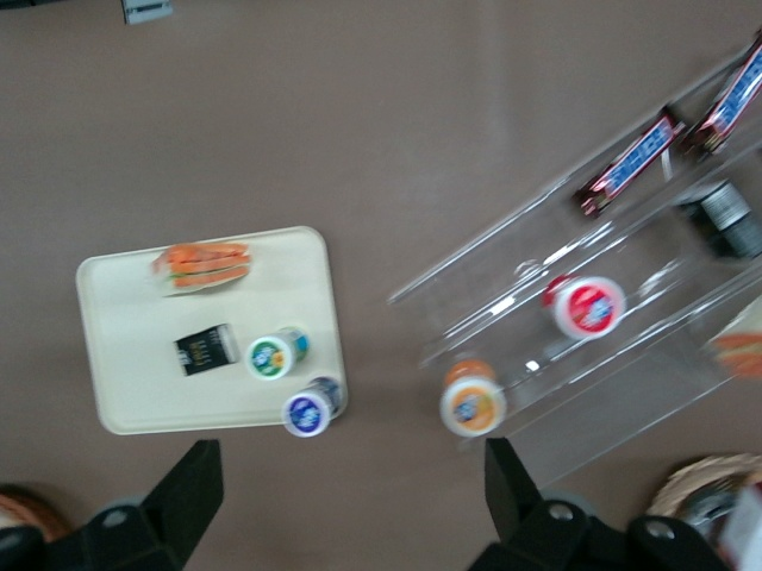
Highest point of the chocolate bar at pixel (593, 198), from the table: 4.8 cm
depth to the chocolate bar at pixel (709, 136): 49.5 cm
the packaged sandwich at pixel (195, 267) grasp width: 5.5 cm
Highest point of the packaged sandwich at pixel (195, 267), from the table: 11.1 cm
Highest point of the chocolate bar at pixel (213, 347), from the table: 3.0 cm
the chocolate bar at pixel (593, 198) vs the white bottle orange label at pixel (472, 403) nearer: the white bottle orange label
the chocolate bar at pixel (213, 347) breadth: 5.0 cm
